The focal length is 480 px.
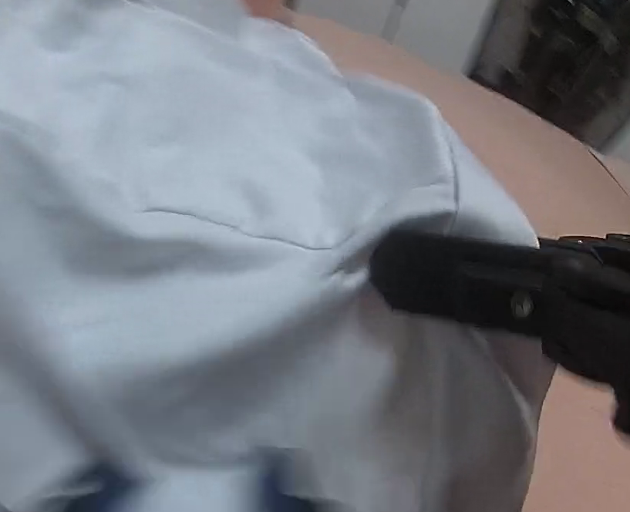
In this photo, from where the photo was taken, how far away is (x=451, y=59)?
6.031 ft

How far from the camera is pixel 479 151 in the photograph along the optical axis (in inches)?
24.56

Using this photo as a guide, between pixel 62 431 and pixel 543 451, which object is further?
pixel 543 451

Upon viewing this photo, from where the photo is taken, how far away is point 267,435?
11.2 cm

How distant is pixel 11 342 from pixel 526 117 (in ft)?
4.037

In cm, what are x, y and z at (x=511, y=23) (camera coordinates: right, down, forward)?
(88.7, -99.6, 174.1)

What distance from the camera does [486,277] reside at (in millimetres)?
97

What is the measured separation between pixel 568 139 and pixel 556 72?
0.962 metres

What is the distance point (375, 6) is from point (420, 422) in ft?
6.260

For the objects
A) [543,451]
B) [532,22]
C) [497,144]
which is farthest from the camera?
[532,22]

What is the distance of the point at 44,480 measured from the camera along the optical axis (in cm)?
8.9

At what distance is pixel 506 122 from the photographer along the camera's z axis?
0.894 m

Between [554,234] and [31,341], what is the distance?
20.96 inches

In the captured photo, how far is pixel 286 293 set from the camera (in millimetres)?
109

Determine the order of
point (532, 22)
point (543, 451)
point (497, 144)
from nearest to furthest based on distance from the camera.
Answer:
point (543, 451), point (497, 144), point (532, 22)

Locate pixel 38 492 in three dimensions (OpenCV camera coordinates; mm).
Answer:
(-63, 55, 87)

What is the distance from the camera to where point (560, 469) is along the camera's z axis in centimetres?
21.8

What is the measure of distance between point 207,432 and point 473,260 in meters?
0.073

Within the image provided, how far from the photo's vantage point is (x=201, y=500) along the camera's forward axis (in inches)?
3.92

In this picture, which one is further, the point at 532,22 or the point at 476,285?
the point at 532,22

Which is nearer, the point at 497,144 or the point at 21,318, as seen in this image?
the point at 21,318

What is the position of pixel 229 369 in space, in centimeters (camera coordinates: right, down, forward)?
(-1.9, 2.6, 10.4)

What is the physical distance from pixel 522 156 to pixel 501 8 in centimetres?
138.9
